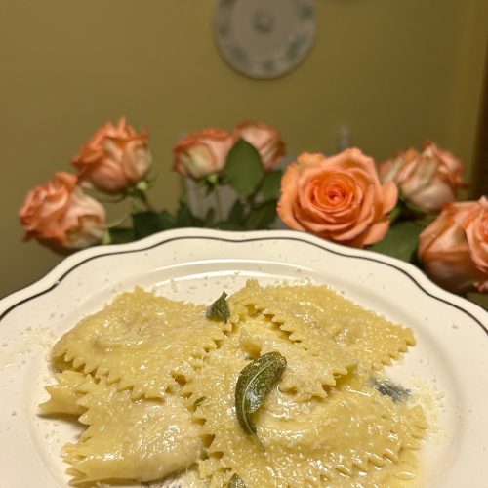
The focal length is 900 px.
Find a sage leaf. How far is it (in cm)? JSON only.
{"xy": [257, 387], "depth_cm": 43.3}
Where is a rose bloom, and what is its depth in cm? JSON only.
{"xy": [337, 198], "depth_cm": 54.0}
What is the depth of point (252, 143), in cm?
59.2
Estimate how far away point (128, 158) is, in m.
0.56
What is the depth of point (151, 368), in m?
0.45
